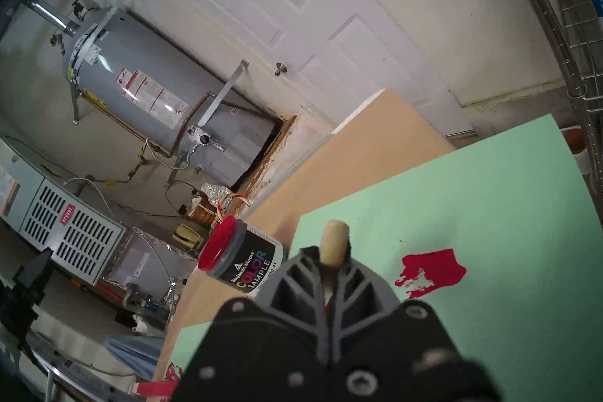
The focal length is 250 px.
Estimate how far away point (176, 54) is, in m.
1.547
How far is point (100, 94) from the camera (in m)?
1.378
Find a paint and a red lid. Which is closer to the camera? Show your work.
Paint: at (427, 272), depth ≈ 15.3 cm
Red lid: at (218, 243), depth ≈ 27.0 cm
Depths: 15.3 < 27.0
Closer: paint
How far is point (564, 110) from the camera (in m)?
0.747
